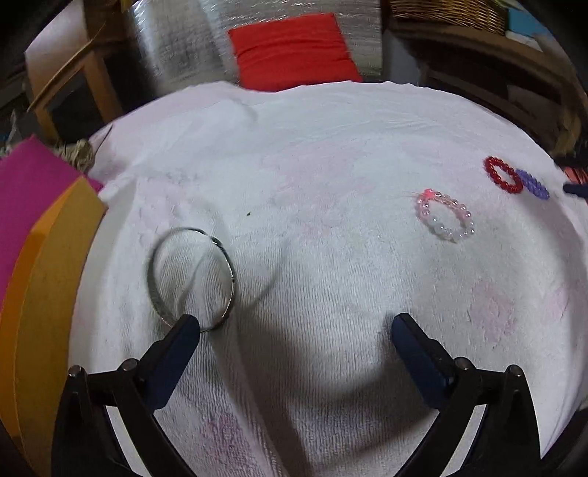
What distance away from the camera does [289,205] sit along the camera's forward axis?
17.2 cm

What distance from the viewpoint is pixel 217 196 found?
19.5cm

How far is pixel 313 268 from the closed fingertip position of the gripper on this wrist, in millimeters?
28

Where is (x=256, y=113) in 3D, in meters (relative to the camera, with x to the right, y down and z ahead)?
(-0.063, -0.238, 0.331)

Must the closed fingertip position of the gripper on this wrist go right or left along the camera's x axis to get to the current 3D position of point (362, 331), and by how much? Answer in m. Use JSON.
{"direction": "right", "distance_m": 0.035}

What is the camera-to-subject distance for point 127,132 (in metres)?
0.37

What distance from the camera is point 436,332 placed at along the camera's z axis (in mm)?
95

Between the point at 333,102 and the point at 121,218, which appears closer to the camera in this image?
the point at 121,218

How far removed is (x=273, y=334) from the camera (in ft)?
0.37

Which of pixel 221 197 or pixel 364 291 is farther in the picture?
pixel 221 197

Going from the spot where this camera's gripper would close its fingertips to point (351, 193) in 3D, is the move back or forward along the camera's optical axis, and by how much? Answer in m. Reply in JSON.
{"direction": "forward", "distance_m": 0.036}

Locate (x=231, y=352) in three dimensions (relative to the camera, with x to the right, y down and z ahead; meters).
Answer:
(-0.033, 0.053, 0.109)

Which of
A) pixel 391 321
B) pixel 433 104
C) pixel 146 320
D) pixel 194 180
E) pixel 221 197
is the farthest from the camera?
pixel 433 104

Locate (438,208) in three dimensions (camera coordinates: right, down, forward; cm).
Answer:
(10.9, -3.3, 14.2)

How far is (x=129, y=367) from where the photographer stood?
0.06 m

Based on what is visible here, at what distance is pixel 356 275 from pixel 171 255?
0.448ft

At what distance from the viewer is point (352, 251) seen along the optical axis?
0.446 feet

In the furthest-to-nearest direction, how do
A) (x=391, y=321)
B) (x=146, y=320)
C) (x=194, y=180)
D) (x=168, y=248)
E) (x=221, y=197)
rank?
(x=194, y=180), (x=221, y=197), (x=168, y=248), (x=146, y=320), (x=391, y=321)

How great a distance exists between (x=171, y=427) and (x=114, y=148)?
57.7 centimetres

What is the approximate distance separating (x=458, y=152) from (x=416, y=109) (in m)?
0.16

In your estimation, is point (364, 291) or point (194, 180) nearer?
point (364, 291)

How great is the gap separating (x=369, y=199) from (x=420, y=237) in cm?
4.9

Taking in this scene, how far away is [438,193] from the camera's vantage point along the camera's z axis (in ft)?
0.49

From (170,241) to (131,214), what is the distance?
0.298 ft

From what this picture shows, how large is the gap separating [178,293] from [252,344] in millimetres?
65

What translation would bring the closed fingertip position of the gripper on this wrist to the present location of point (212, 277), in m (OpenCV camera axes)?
(-0.054, -0.018, 0.012)

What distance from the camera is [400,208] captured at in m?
0.15
